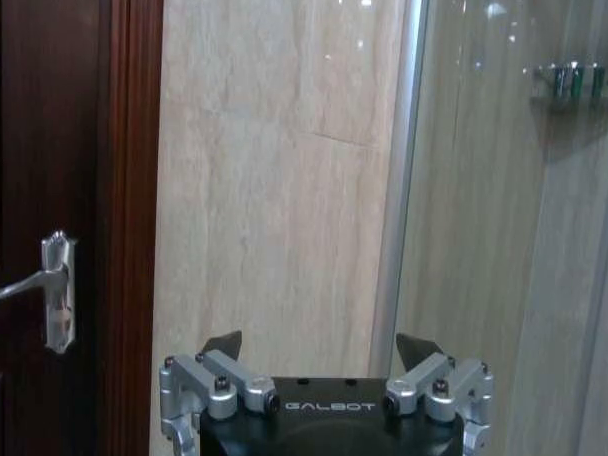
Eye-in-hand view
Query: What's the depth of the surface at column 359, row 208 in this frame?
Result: About 79.9 centimeters
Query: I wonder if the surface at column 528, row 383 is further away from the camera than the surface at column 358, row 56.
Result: Yes
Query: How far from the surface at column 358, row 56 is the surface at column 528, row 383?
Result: About 113.4 centimeters
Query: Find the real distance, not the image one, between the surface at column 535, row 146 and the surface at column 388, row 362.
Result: About 78.2 centimeters
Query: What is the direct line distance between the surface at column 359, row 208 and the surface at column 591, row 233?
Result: About 88.0 centimeters
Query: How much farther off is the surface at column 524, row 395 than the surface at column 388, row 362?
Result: About 38.4 centimeters
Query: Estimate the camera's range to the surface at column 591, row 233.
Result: About 109.3 centimeters
